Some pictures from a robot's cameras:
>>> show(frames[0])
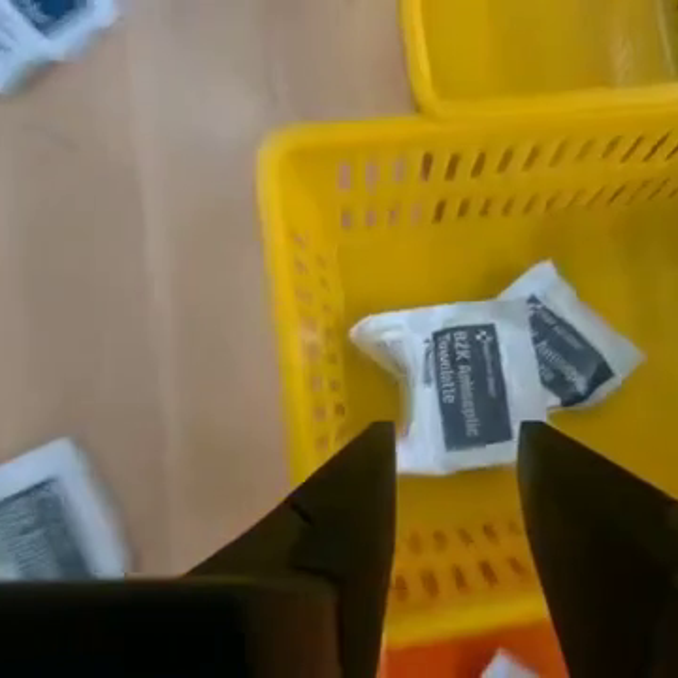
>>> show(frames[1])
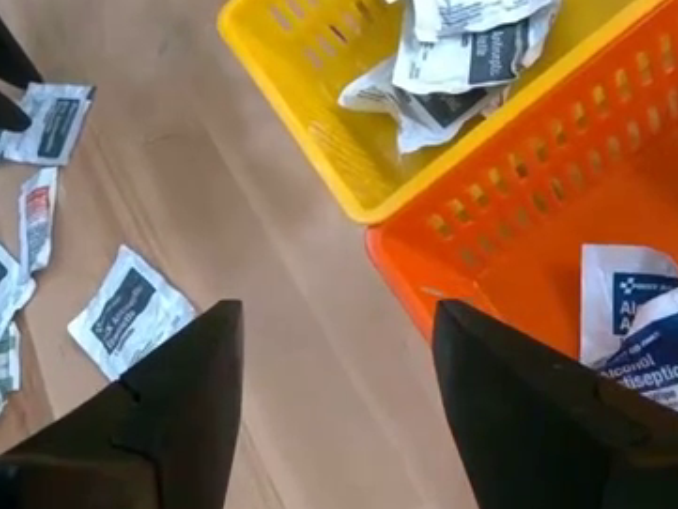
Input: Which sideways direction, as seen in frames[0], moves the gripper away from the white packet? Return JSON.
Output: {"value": "left"}
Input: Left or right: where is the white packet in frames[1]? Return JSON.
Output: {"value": "left"}
